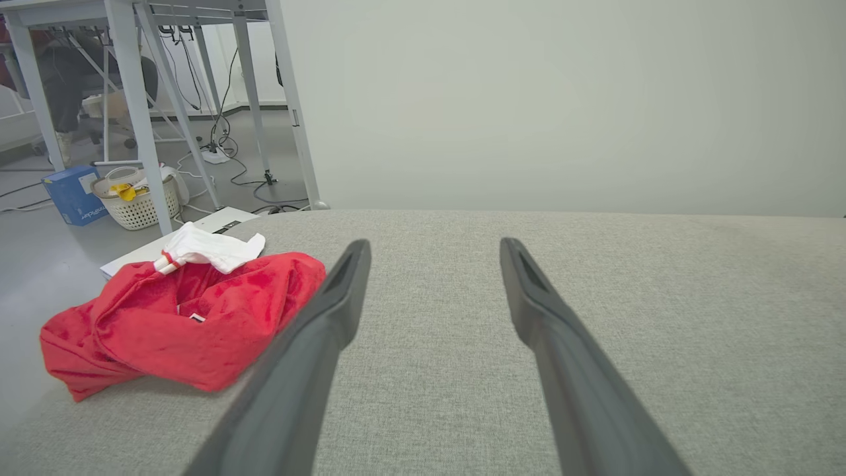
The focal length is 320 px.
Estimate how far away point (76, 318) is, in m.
0.230
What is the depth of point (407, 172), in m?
0.658
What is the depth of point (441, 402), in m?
0.210
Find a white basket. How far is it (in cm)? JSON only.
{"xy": [133, 213], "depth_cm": 103.3}
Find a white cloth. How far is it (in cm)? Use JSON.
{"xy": [215, 253], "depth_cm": 28.5}
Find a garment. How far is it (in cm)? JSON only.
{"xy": [180, 326], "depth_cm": 20.8}
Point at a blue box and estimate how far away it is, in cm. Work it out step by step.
Position in the image: (80, 207)
Edges: (67, 169), (85, 224)
Span in the image = √((85 − 67)² + (224 − 169)²) = 58 px
True span ≈ 20.0 cm
Distance from the camera = focal length × true span / span in the image = 320 × 20.0 / 58 = 110.3 cm
